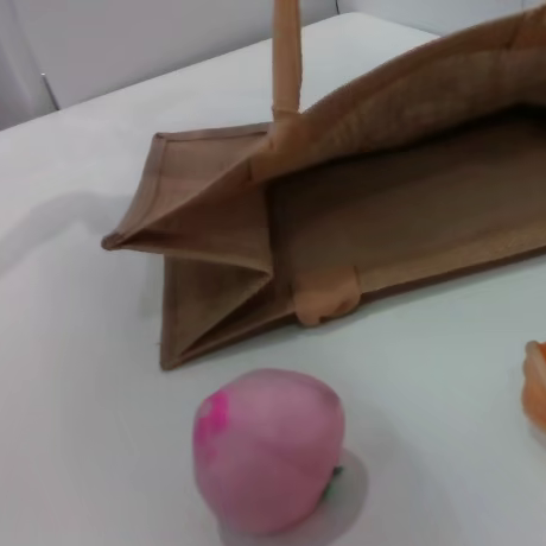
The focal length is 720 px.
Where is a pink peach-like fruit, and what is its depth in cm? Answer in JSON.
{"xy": [270, 445], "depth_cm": 24.5}
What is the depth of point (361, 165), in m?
0.492
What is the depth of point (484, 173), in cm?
44.7
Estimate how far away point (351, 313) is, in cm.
36.5
